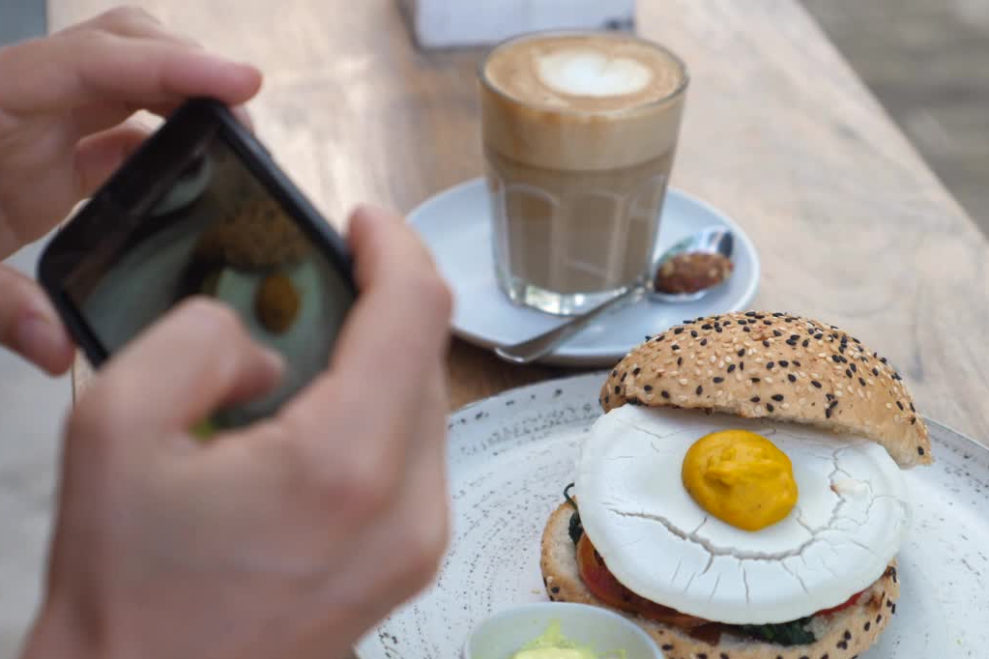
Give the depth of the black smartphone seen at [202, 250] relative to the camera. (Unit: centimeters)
~49.6 centimeters.
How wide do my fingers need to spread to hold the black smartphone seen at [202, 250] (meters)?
~0.082 meters.
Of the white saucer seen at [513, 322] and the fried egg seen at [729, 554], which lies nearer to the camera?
The fried egg.
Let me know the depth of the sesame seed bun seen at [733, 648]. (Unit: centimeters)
~57.7 centimeters.
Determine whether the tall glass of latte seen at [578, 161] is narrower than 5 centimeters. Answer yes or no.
No.
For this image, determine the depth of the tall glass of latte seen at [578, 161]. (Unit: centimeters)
~72.0 centimeters.
